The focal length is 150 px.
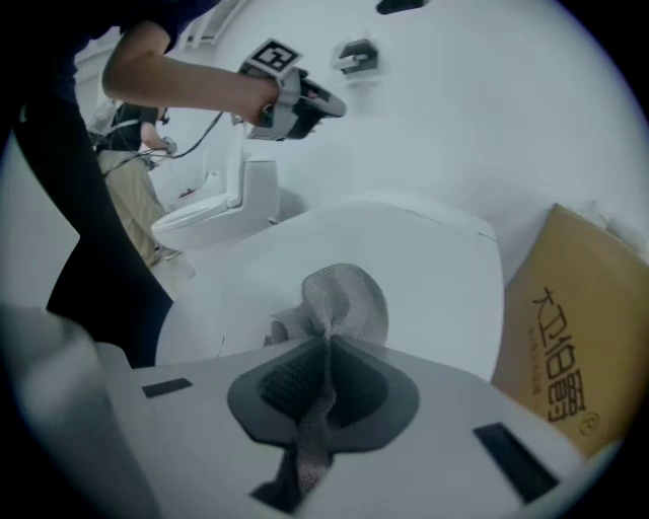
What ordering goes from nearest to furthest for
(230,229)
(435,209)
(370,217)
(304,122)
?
(304,122), (370,217), (435,209), (230,229)

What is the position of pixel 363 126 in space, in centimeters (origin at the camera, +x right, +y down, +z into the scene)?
(15.9, -58.1, 53.4)

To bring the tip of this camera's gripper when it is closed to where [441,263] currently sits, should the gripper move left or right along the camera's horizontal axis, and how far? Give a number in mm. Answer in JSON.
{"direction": "right", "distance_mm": 181}

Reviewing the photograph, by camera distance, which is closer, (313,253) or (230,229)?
(313,253)

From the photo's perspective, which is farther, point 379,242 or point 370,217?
point 370,217

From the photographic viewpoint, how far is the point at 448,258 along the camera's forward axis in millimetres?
207

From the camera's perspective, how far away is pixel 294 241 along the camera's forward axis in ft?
0.825

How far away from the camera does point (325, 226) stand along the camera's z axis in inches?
11.49

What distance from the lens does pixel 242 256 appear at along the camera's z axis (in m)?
0.222

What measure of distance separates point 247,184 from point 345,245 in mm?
699

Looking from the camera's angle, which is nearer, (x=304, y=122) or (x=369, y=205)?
(x=304, y=122)

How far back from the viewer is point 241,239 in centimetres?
83.6

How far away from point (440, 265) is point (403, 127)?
58.2 centimetres

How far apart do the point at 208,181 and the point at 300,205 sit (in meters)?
1.115

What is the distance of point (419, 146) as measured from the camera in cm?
44.2

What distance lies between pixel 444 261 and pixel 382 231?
0.118 m

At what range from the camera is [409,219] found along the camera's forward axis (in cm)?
31.4

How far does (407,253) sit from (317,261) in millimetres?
137

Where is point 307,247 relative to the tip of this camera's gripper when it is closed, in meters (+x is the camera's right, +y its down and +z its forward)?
(-0.023, -0.071, 0.130)

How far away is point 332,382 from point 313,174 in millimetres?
940

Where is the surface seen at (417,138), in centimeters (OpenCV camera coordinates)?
(33.5, -45.0, 43.1)

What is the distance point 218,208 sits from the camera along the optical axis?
2.156 feet

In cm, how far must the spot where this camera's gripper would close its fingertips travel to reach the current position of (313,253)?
13.4

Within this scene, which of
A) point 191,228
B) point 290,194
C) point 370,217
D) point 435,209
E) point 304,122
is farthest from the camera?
point 290,194

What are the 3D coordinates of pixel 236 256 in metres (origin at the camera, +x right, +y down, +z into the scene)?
(-0.143, -0.004, 0.222)

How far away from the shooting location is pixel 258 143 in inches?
40.07
